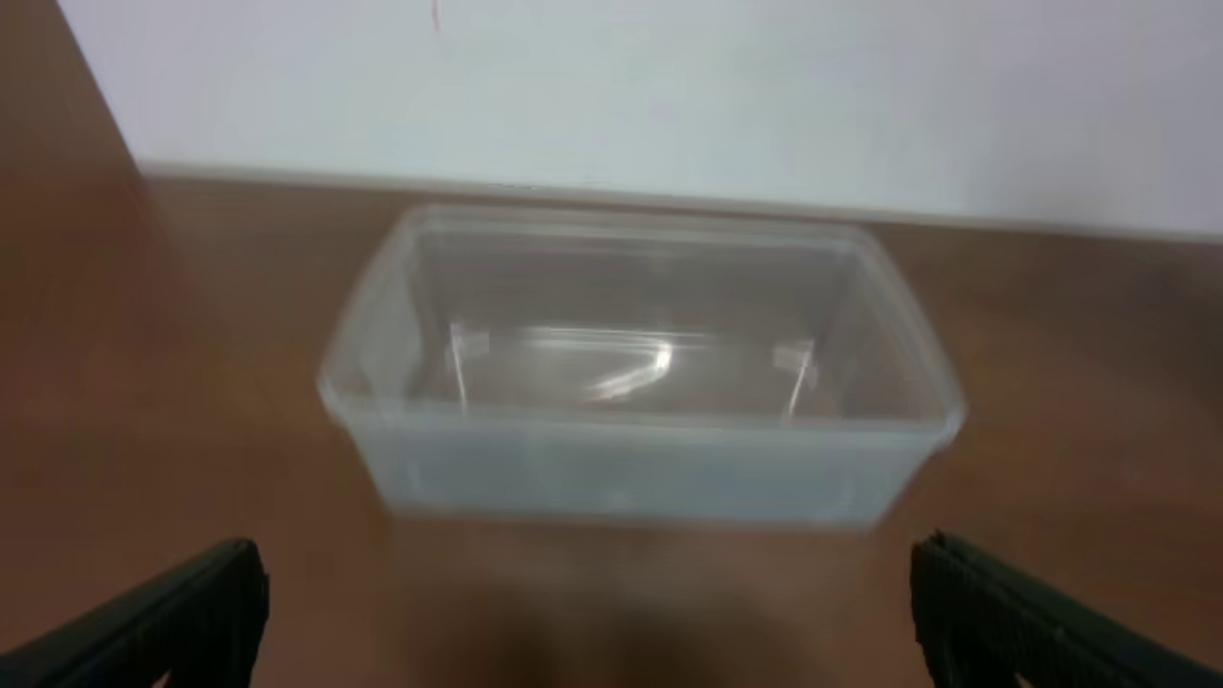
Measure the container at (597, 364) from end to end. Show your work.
Physical size ≈ 31.8 cm
Endpoints: (330, 353), (954, 380)
Size in the image = √((954 − 330)² + (380 − 353)²) = 625 px
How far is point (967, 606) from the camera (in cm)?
7.4
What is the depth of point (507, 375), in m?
0.448
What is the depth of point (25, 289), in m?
0.499
